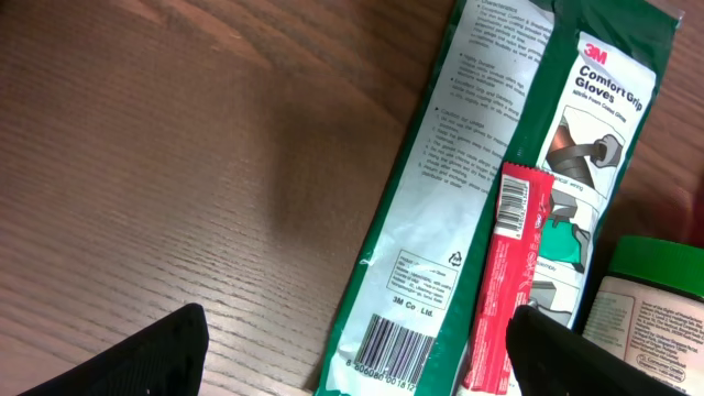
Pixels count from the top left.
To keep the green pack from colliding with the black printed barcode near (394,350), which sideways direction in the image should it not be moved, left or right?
left
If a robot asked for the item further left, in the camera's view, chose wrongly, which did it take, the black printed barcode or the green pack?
the green pack
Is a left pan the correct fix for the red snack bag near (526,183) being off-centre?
no
